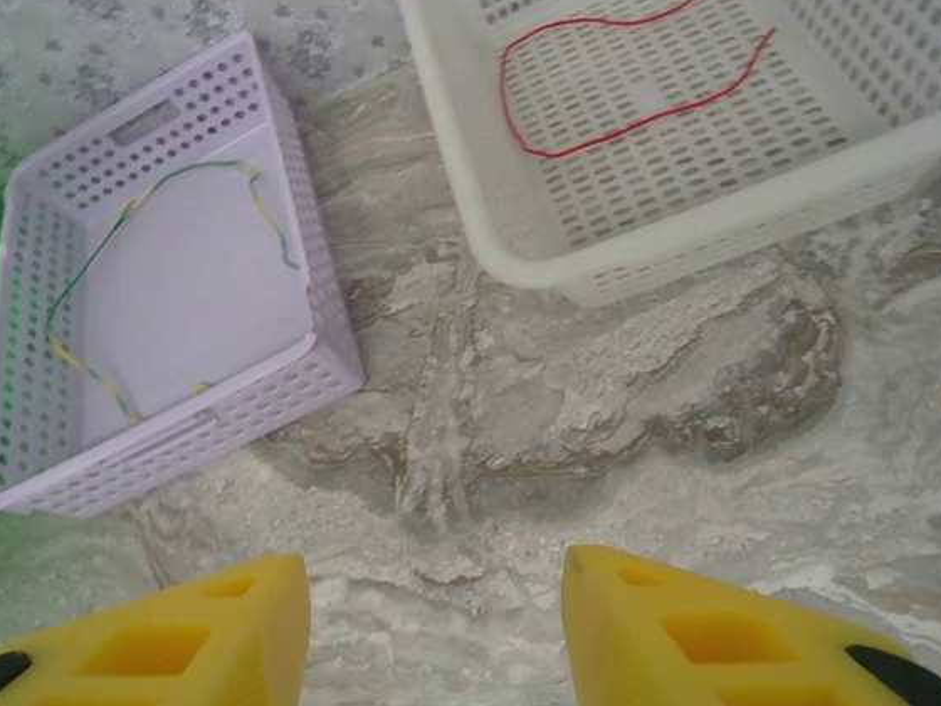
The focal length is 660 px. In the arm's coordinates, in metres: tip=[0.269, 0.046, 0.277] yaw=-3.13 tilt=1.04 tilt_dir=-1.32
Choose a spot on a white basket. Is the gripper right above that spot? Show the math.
White basket: at (846, 113)
Where the gripper would land: (652, 683)
Offset right in the picture ≈ 0.168 m
Offset up in the picture ≈ 0.293 m
Picture right, in the arm's axes = (cos(yaw), sin(yaw)) = (cos(-3.13), sin(-3.13)) = (-1.000, -0.012)
Picture up, in the arm's axes = (-sin(yaw), cos(yaw)) = (0.012, -1.000)
Move = offset right × picture right + offset up × picture up = 0.168 × (-1.000, -0.012) + 0.293 × (0.012, -1.000) = (-0.164, -0.295) m
Goal = tip + move = (0.269, 0.046) + (-0.164, -0.295) = (0.105, -0.249) m
Distance to move = √((-0.164)² + (-0.295)²) = 0.338 m
Lined up (within 0.02 m)? 0.338 ≥ 0.02, so no
